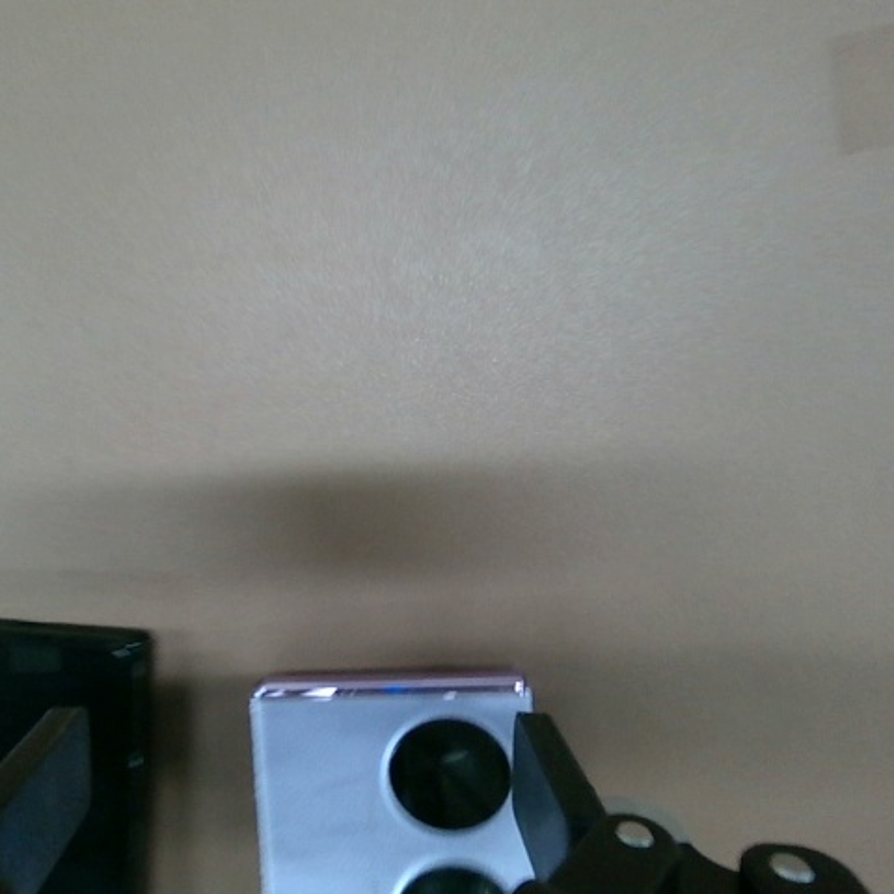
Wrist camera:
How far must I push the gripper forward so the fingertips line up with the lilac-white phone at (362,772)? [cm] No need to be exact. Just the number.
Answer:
2
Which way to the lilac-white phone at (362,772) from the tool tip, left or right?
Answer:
right
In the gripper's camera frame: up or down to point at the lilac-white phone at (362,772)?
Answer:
down
